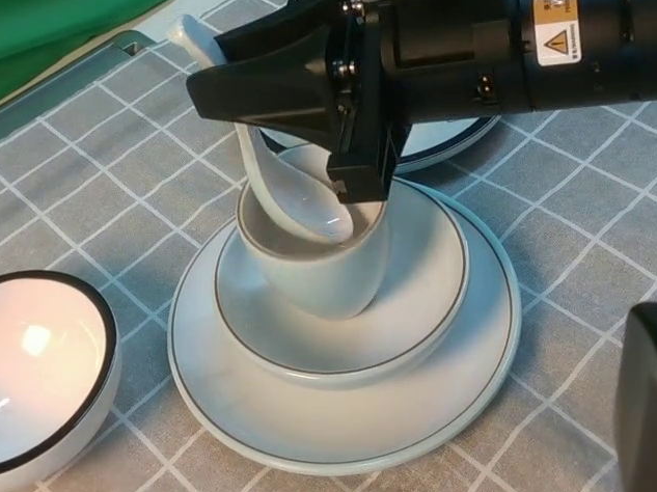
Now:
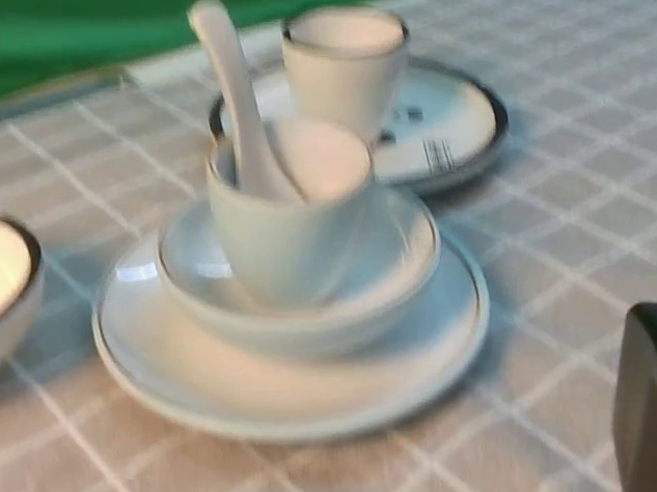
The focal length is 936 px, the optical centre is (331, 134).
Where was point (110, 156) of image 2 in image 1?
[142, 143]
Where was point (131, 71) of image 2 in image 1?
[142, 28]
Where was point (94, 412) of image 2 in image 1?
[189, 448]
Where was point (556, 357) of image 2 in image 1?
[585, 338]
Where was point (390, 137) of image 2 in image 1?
hidden
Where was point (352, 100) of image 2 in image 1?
hidden
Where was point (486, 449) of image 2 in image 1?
[531, 448]
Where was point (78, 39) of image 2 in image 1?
[84, 9]
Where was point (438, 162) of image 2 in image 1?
hidden
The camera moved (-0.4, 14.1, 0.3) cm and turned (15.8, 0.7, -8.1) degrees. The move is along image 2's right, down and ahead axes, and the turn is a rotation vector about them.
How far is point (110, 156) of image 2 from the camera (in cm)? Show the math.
Same point in image 1: (142, 143)
Lens distortion: small
Corrected for the turn = (142, 143) rotated by (-15.8, -0.7, 8.1) degrees = (104, 379)
Disparity in y = 379 − 156 = 223 px
Pixels from centre = 379 − 134 = 245 px
Depth = (focal length × move down − pixels from centre × move ahead) / disparity = (936 × 14.1 − 245 × 0.3) / 223 = (13197.6 − 73.5) / 223 = 13124.1 / 223 = 58.9 cm
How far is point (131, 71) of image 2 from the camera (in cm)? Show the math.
Same point in image 1: (142, 28)
Lens distortion: small
Corrected for the turn = (142, 28) rotated by (-15.8, -0.7, 8.1) degrees = (128, 260)
Disparity in y = 260 − 71 = 189 px
Pixels from centre = 260 − 134 = 126 px
Depth = (focal length × move down − pixels from centre × move ahead) / disparity = (936 × 14.1 − 126 × 0.3) / 189 = (13197.6 − 37.8) / 189 = 13159.8 / 189 = 69.6 cm
